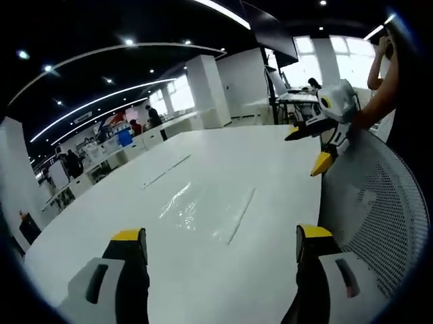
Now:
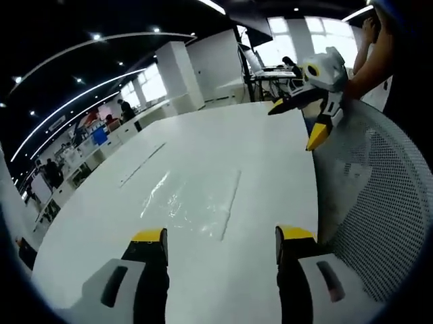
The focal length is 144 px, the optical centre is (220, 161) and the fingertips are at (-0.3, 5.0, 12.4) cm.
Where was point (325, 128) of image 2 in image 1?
[330, 157]
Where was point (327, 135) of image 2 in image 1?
[332, 163]
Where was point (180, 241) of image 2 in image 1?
[192, 242]
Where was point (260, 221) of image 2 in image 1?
[268, 232]
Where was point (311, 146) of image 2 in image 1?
[315, 172]
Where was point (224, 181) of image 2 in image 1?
[239, 196]
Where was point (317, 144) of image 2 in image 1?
[321, 170]
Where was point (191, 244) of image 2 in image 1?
[202, 245]
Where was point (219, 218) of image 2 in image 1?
[229, 226]
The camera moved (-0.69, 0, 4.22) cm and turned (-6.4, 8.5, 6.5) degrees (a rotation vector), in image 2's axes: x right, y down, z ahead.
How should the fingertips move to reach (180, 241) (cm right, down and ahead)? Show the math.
In image 1: (192, 242)
Lens distortion: too large to triangulate
Estimated depth ≈ 22.0 cm
Right of the camera ≈ -7.1 cm
Down from the camera ≈ 14.2 cm
Offset = (right, down, depth) − fingertips = (-7.1, 14.2, 22.0) − (-0.3, 5.0, 12.4) = (-6.8, 9.2, 9.6) cm
Would closing now pinch that exact spot? no
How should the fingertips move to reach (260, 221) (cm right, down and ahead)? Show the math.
In image 1: (268, 232)
Lens distortion: too large to triangulate
Estimated depth ≈ 21.4 cm
Right of the camera ≈ 6.6 cm
Down from the camera ≈ 9.8 cm
Offset = (right, down, depth) − fingertips = (6.6, 9.8, 21.4) − (-0.3, 5.0, 12.4) = (6.9, 4.8, 9.0) cm
Would closing now pinch that exact spot? no
